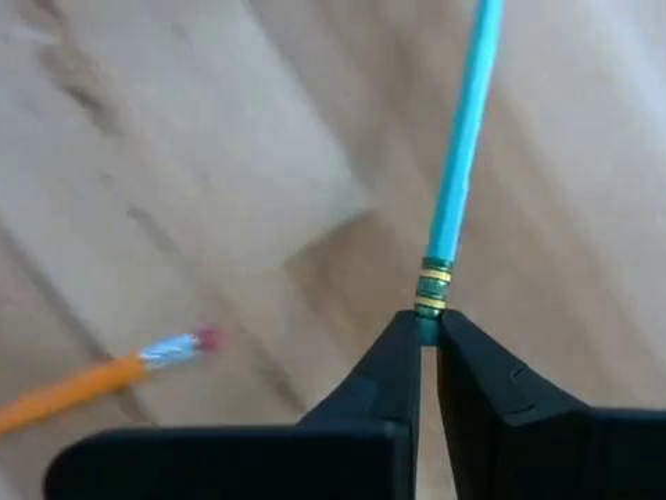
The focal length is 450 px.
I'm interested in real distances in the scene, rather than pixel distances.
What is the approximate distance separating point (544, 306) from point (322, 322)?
69 millimetres

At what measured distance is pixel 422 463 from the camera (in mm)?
137

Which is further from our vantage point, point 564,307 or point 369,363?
point 564,307

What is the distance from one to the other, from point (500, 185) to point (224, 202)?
8.3 cm

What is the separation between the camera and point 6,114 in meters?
0.135

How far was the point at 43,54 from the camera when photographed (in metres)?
0.134

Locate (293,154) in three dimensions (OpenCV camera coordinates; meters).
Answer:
(-0.011, -0.028, 0.134)

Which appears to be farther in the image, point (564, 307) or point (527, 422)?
point (564, 307)

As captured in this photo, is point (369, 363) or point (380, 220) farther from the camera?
point (380, 220)

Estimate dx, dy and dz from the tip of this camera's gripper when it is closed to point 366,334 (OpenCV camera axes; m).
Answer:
(-0.012, 0.006, 0.029)

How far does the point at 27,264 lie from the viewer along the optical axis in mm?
137

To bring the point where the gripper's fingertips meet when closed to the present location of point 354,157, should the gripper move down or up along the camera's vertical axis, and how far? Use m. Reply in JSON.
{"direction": "up", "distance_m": 0.047}

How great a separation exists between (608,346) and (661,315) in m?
0.020

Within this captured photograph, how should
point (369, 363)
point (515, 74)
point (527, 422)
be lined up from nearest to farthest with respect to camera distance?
1. point (527, 422)
2. point (369, 363)
3. point (515, 74)

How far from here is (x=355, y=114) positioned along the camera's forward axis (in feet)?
0.438

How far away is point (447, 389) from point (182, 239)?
0.292 feet

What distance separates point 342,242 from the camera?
13.5cm

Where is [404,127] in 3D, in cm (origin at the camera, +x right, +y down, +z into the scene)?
(2.2, -3.7, 13.3)

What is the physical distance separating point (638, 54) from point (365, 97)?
0.286 feet

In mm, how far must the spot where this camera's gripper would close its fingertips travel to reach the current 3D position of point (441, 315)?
11

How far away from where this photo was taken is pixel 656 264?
0.133m

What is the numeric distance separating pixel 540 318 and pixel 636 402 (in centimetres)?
4.4

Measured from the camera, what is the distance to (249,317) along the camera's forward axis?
13.6 cm

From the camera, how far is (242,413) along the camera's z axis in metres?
0.138

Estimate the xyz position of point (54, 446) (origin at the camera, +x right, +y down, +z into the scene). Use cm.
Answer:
(-8.1, 5.7, 13.9)

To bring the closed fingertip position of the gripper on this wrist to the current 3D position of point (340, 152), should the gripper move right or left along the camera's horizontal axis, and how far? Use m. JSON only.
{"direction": "left", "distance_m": 0.020}

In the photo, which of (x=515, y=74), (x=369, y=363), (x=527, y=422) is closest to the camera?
(x=527, y=422)
